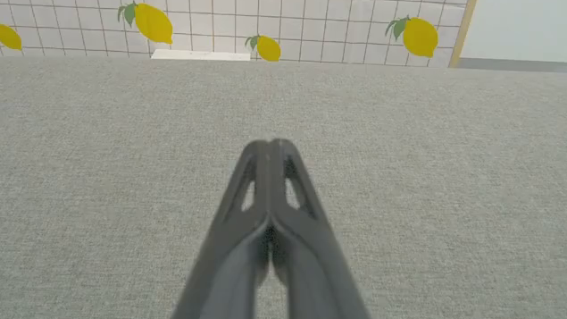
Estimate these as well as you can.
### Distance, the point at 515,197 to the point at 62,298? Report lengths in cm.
28.9

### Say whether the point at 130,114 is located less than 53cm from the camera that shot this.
yes

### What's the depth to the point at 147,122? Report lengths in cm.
35.6

